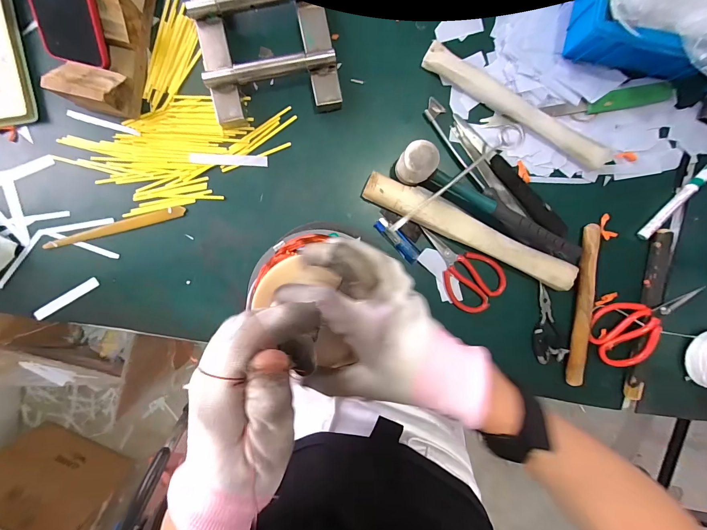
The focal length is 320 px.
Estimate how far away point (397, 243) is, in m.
0.479
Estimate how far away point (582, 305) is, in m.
0.481
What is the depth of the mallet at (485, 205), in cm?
45.3
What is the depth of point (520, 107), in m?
0.445
